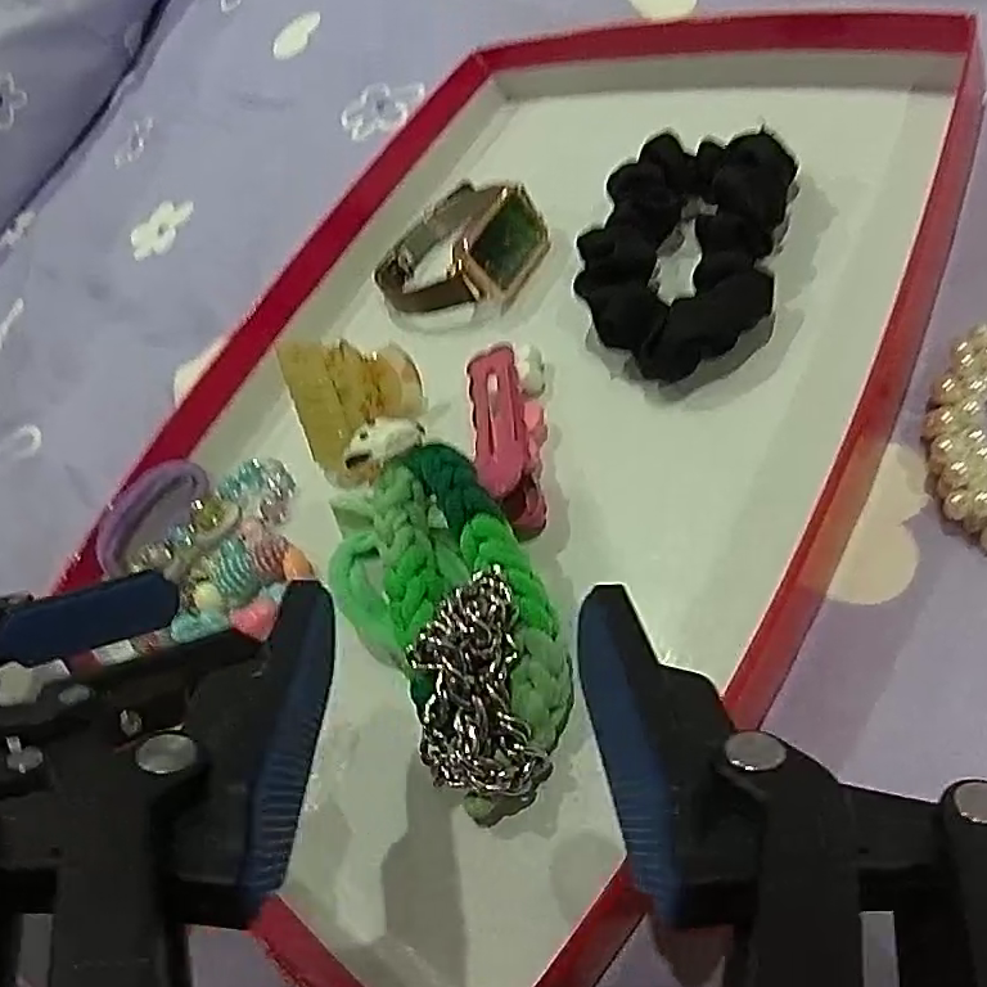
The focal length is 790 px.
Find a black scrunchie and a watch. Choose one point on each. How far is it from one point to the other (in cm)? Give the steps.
Black scrunchie: pixel (737, 186), depth ≈ 18.7 cm
Watch: pixel (494, 233), depth ≈ 24.2 cm
Difference across the image ≈ 5.9 cm
Depth difference = 24.2 − 18.7 = 5.5 cm
Straight-line distance = √(difference across the image² + depth difference²) = √(5.9² + 5.5²) = 8.1 cm
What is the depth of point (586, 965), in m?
0.10
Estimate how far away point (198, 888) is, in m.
0.06
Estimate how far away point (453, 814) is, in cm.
15.2
